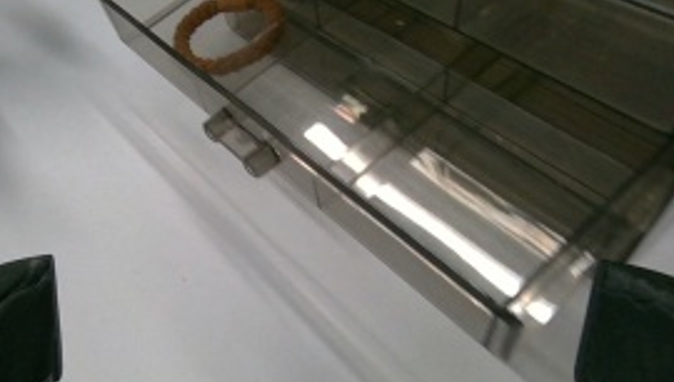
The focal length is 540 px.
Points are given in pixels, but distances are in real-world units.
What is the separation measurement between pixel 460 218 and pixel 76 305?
0.546 feet

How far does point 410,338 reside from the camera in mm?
202

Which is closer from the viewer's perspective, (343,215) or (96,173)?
(343,215)

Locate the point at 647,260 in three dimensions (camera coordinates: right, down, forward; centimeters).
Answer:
(11.4, 2.7, 21.6)

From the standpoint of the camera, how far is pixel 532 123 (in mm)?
243

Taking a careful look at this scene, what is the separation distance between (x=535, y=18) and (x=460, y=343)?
0.168 metres

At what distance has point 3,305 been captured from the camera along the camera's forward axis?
6.5 centimetres

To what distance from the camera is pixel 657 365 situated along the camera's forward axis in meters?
0.078

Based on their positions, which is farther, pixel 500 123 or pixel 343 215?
pixel 500 123

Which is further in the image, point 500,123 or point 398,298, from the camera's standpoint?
point 500,123

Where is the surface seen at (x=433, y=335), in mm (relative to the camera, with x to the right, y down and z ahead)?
(35, 53, 202)

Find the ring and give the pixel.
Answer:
[228, 23]

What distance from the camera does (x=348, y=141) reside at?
25.9 centimetres

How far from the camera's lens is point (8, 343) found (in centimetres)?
6.5

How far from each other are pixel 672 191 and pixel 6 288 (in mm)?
168

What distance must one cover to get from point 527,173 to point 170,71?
0.512 feet

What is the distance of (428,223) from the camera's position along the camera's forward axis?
22.9cm

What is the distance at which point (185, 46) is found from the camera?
0.256m
